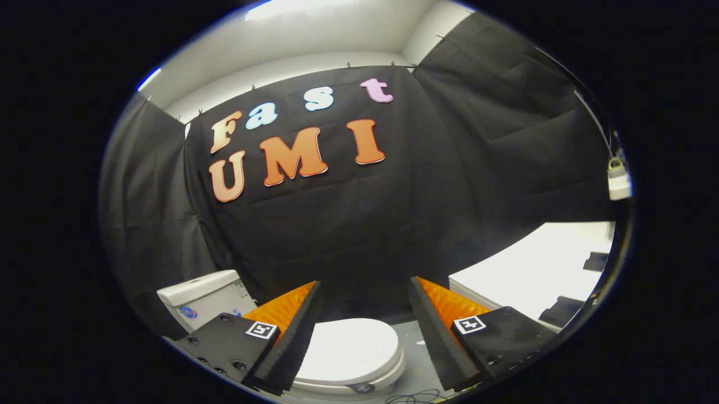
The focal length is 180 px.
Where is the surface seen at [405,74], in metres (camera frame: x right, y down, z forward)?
(0.337, -1.272, 1.079)

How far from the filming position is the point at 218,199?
0.99 metres

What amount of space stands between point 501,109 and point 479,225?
88.3 centimetres

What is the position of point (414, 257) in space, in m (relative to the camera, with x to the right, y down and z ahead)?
(0.308, 0.335, 1.072)

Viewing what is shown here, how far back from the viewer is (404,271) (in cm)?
107.0

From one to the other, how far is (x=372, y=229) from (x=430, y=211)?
1.229ft

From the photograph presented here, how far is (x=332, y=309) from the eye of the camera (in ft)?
3.47

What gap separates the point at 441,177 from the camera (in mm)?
1068

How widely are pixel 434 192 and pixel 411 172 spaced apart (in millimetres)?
201

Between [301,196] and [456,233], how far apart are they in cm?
99.5

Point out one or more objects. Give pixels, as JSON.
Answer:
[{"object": "thin cable", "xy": [416, 399]}, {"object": "white table", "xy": [533, 269]}]

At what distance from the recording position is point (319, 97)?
1.04m

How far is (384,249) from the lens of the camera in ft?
3.48

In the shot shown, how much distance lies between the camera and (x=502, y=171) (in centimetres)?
83.9

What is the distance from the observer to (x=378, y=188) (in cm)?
105.7
